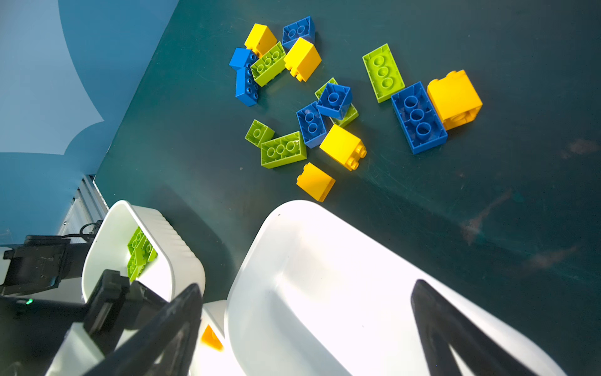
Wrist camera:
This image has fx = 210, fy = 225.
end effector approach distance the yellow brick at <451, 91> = 0.148 meters
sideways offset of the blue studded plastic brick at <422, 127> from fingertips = right by 0.126 meters
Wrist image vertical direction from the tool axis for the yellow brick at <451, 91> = up
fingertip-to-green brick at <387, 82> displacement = right by 0.104 meters, up by 0.066 meters and forward by 0.210 meters
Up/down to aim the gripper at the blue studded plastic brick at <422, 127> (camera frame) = up
